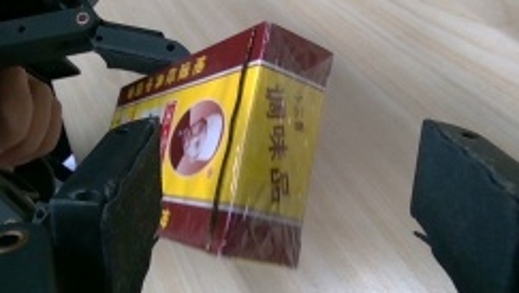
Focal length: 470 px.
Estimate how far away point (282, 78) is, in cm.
11.8
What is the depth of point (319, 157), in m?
0.207
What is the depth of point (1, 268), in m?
0.060
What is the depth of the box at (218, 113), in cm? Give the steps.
Real size ≈ 5.7 cm
Opposite edges: (196, 244), (231, 37)
Size in the image = √((231 − 196)² + (244 − 37)²) = 210 px
Depth = focal length × real size ÷ size in the image = 470 × 5.7 ÷ 210 = 12.8 cm
